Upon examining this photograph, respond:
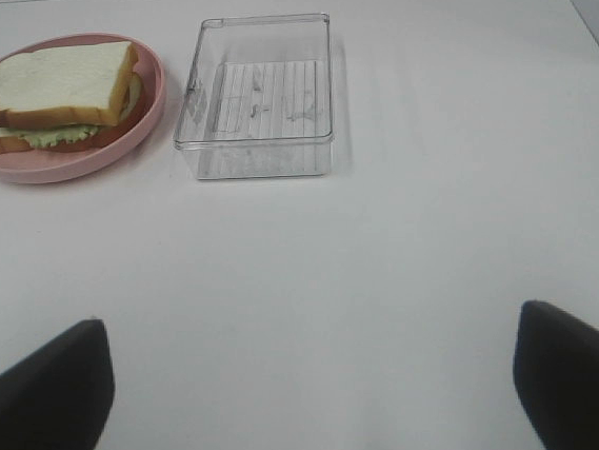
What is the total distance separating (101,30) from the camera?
623 millimetres

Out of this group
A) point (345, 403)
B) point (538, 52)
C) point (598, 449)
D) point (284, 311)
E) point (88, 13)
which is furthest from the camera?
point (88, 13)

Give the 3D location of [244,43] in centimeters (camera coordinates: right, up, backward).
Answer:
(-5.8, 19.3, -55.7)

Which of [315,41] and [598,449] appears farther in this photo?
[315,41]

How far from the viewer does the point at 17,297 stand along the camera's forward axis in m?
0.393

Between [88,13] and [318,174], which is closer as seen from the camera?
[318,174]

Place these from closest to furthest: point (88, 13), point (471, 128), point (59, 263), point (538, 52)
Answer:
1. point (59, 263)
2. point (471, 128)
3. point (538, 52)
4. point (88, 13)

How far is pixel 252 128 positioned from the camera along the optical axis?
0.501 meters

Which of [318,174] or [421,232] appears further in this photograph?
[318,174]

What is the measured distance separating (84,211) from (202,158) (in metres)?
0.107

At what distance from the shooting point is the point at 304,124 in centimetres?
49.7

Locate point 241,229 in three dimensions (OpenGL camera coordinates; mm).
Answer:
(-46, -3, -418)

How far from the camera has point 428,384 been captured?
1.079ft

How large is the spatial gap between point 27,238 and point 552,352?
41.8 centimetres

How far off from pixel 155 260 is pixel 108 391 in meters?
0.294

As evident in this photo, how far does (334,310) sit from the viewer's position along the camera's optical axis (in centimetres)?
36.7

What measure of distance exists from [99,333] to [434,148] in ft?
1.275

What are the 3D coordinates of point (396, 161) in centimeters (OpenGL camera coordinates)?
(8.3, 5.4, -45.1)

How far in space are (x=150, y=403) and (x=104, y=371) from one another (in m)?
0.239

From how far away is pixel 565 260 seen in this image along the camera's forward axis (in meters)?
0.376

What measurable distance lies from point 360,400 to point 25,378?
10.28 inches

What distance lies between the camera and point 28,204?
44.9 centimetres

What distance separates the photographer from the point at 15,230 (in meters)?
0.433
